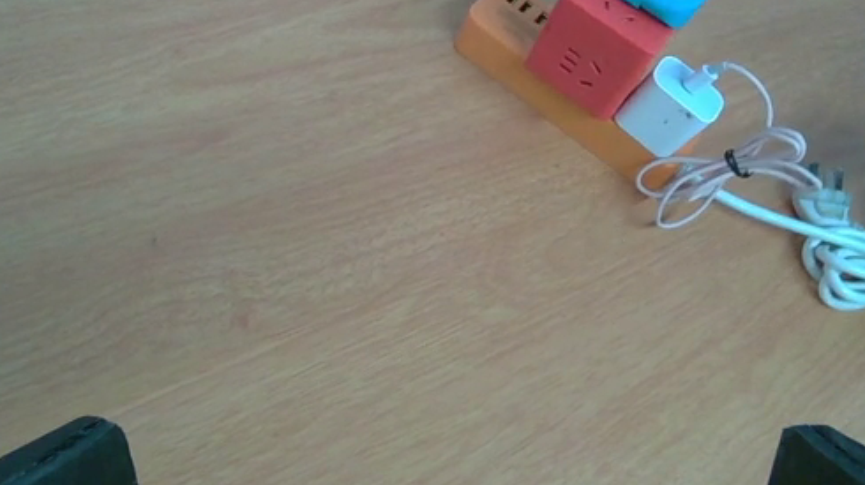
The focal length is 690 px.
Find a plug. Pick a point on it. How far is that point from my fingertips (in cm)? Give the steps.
Where the fingertips would meet: at (452, 459), depth: about 9.5 cm
Plug: at (678, 101), depth: about 37.2 cm
Ahead = object depth - fingertip depth = 37.2 - 9.5 = 27.7 cm
Right of the fingertips: about 12.4 cm
Down from the fingertips: about -9.5 cm
Straight-line distance = sqrt(ahead^2 + right^2 + down^2) = sqrt(27.7^2 + 12.4^2 + (-9.5)^2) = 31.8 cm
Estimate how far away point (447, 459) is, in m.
0.320
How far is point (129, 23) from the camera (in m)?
0.378
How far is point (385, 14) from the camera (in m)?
0.435
